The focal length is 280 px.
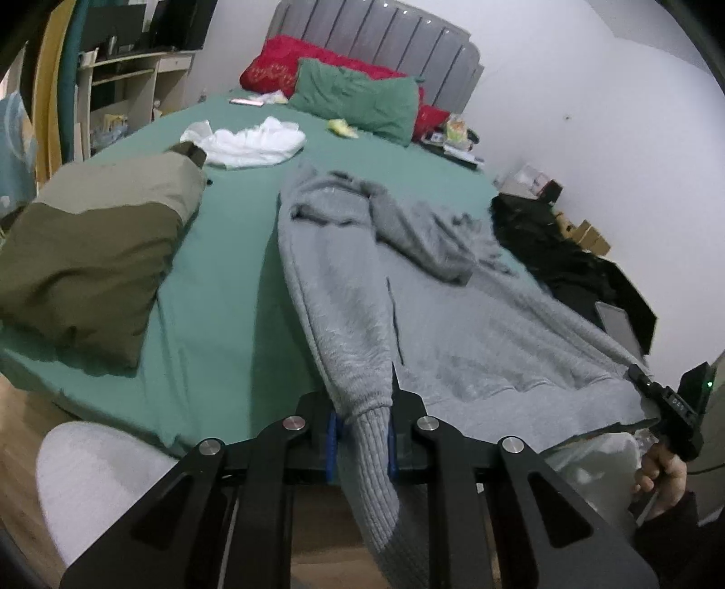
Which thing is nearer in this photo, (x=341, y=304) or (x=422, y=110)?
(x=341, y=304)

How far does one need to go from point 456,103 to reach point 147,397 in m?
2.291

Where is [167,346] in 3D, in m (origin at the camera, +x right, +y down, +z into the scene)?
(-0.199, 0.050, 0.237)

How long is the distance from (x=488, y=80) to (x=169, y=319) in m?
2.417

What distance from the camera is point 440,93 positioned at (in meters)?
1.563

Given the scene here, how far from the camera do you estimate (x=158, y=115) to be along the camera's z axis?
3.980ft

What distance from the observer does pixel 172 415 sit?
0.644 ft

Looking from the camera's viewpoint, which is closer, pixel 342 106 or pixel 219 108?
pixel 219 108

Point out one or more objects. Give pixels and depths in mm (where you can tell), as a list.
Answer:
- grey hoodie (453, 325)
- white garment (253, 144): 545 mm
- tablet (618, 325)
- green bed sheet (226, 290): 315 mm
- folded olive jacket (90, 254)

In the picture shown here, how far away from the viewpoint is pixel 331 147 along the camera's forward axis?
0.812 meters

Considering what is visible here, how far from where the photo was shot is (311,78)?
1069mm

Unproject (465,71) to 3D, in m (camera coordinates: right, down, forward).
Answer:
(0.756, -1.635, 1.410)

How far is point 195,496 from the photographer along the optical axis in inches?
1.77

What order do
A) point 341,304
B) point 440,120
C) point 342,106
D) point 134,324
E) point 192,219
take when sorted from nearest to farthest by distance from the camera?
point 341,304 → point 134,324 → point 192,219 → point 342,106 → point 440,120

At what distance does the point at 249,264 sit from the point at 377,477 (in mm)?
338

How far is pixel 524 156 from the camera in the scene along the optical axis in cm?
196.7

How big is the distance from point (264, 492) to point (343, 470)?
41 millimetres

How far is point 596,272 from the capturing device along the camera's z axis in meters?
0.576
